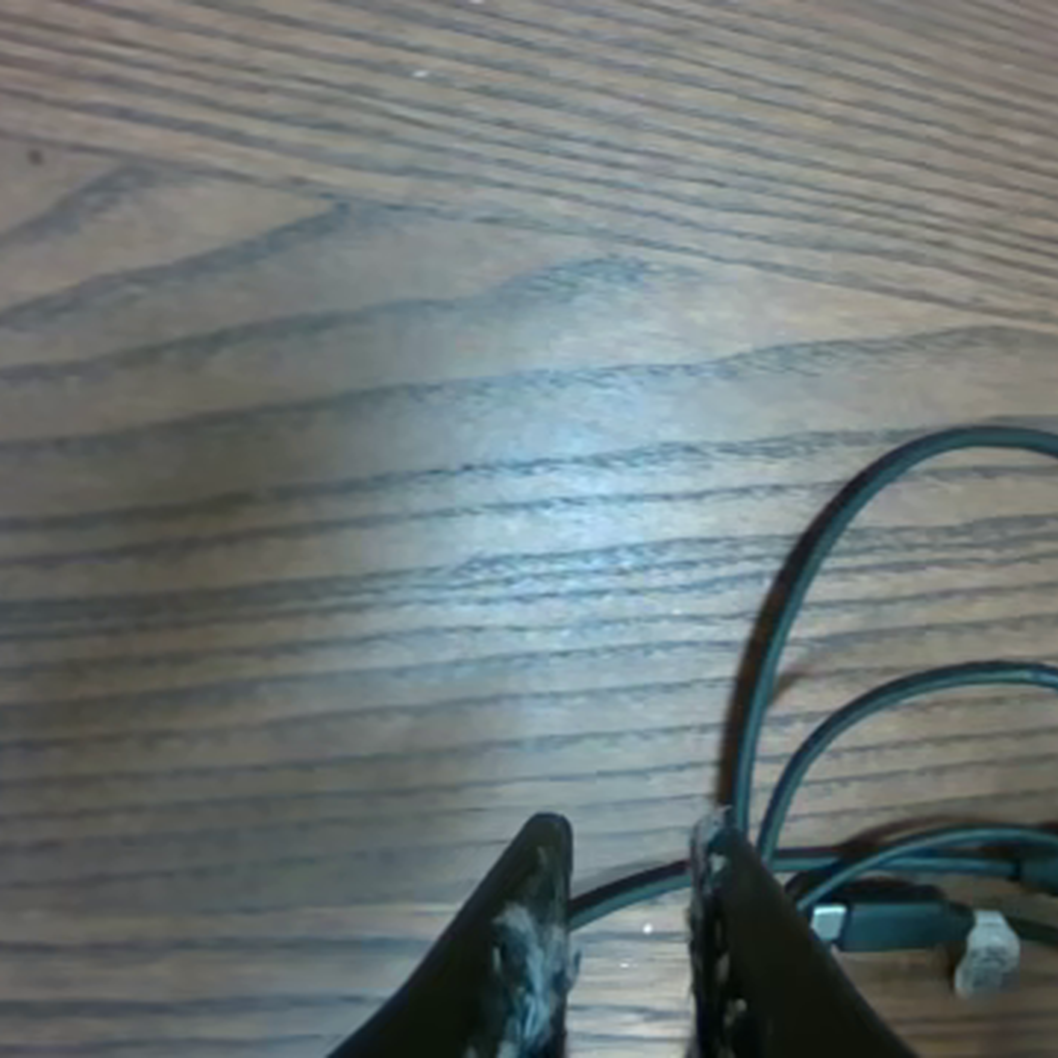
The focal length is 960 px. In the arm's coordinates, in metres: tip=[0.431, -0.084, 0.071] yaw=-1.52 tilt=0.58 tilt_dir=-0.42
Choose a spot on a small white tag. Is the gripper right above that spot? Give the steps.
Small white tag: at (991, 950)
Where the gripper would land: (515, 741)
Gap right in the picture ≈ 0.094 m
Gap up in the picture ≈ -0.044 m
Picture right, in the arm's axes = (cos(yaw), sin(yaw)) = (cos(-1.52), sin(-1.52)) = (0.051, -0.999)
Picture up, in the arm's axes = (-sin(yaw), cos(yaw)) = (0.999, 0.051)
Move = gap right × picture right + gap up × picture up = 0.094 × (0.051, -0.999) + (-0.044) × (0.999, 0.051) = (-0.039, -0.096) m
Target = tip + move = (0.431, -0.084) + (-0.039, -0.096) = (0.392, -0.180) m
Length of the move = √((-0.039)² + (-0.096)²) = 0.104 m
Lined up (within 0.02 m)? 0.104 ≥ 0.02, so no
